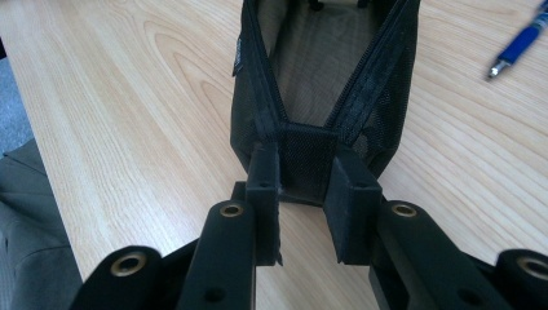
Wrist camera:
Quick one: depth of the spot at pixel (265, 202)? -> approx. 0.074 m
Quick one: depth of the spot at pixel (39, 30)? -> approx. 0.294 m
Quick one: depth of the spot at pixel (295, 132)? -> approx. 0.092 m
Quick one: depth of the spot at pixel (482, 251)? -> approx. 0.136 m
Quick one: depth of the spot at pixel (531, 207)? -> approx. 0.144 m
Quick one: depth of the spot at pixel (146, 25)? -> approx. 0.274 m
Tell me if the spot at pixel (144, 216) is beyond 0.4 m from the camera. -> no
